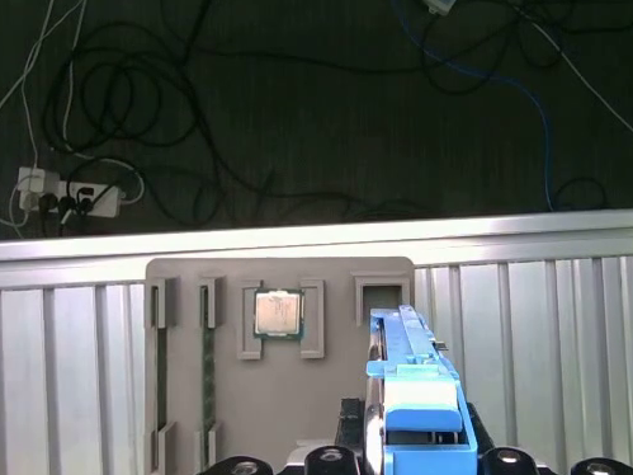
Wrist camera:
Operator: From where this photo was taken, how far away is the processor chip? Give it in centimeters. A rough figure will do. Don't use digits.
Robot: Thirty-eight centimetres
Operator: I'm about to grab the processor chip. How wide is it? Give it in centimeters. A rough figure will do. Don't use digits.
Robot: Three centimetres
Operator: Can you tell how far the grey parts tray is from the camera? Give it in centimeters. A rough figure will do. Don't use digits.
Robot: Thirty-eight centimetres
